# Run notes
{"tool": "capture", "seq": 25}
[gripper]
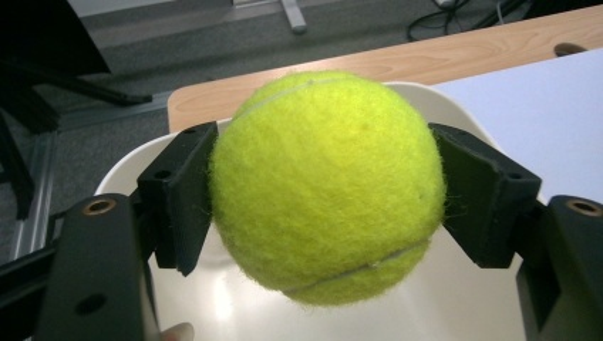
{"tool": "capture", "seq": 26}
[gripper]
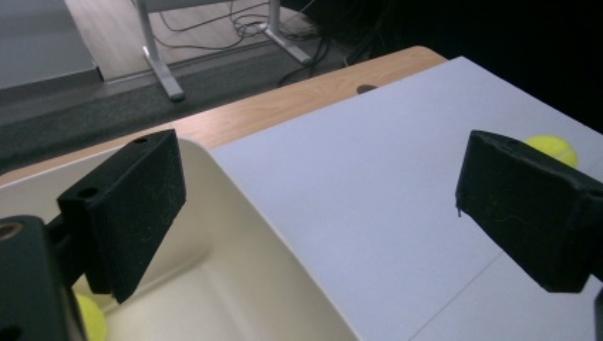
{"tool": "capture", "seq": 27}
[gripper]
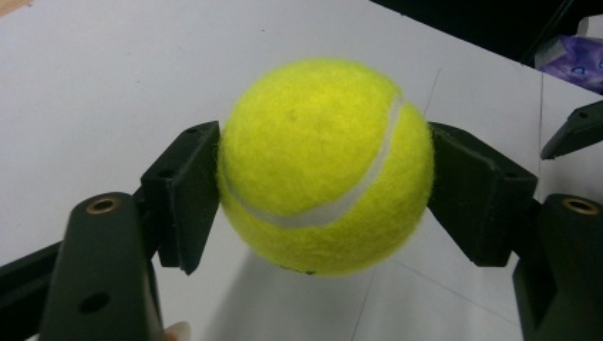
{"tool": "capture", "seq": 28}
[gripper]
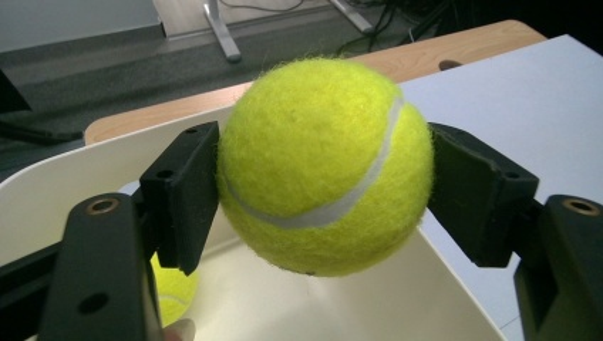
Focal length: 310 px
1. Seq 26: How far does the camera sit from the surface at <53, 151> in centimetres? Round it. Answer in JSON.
{"estimate_cm": 119}
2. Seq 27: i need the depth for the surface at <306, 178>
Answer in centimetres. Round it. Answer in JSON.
{"estimate_cm": 8}
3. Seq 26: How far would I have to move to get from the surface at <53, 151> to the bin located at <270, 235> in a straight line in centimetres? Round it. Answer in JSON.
{"estimate_cm": 140}
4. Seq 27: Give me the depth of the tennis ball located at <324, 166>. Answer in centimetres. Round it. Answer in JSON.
{"estimate_cm": 8}
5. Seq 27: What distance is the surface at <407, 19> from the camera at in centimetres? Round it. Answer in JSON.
{"estimate_cm": 31}
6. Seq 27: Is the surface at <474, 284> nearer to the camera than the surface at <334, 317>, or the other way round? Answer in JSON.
{"estimate": "surface at <334, 317>"}
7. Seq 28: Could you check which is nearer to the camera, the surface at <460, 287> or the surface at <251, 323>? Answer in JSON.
{"estimate": "surface at <460, 287>"}
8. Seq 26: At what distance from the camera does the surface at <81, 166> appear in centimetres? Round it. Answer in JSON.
{"estimate_cm": 18}
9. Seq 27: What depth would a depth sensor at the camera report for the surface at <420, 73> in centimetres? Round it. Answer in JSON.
{"estimate_cm": 27}
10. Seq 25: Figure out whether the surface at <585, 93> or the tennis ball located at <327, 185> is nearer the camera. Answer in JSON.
{"estimate": "tennis ball located at <327, 185>"}
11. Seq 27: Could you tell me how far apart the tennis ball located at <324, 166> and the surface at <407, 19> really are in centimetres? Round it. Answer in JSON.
{"estimate_cm": 30}
